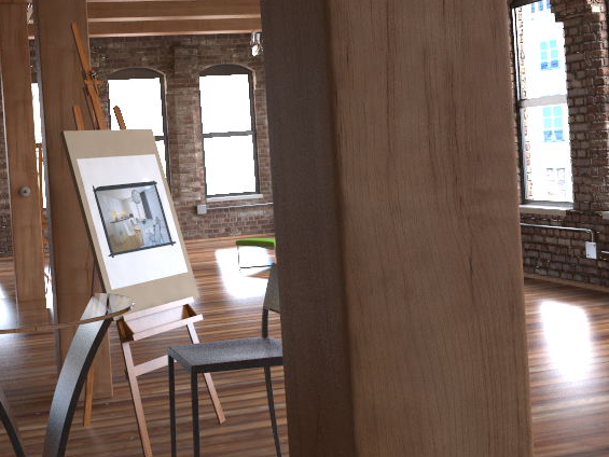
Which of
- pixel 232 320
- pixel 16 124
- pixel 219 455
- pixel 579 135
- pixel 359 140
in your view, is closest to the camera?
pixel 359 140

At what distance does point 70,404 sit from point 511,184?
208 cm

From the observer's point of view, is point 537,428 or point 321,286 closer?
point 321,286

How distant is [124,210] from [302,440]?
11.0ft

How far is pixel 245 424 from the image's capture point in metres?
5.00

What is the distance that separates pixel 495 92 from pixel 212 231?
1406 cm

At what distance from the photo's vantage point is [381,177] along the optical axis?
1366 mm

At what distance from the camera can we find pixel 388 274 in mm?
1378

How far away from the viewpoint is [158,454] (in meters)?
4.57

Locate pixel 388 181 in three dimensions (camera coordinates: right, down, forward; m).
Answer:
(0.12, -0.07, 1.37)

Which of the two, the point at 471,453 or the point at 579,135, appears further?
the point at 579,135

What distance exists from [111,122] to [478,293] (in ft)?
45.8

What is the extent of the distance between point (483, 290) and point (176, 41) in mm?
14030

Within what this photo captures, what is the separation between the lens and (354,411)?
4.50 ft

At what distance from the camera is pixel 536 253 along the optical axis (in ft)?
30.9

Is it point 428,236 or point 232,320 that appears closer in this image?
point 428,236

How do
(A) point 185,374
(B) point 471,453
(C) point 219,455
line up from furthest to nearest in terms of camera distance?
(A) point 185,374, (C) point 219,455, (B) point 471,453

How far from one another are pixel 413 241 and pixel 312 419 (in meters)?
0.34

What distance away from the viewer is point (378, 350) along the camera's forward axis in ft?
4.53

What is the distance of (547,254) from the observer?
926cm

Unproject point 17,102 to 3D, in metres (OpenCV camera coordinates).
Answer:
(-2.94, -1.28, 9.56)

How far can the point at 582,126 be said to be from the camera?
856cm

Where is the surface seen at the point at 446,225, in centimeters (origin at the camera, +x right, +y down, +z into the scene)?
(20, 0, 141)
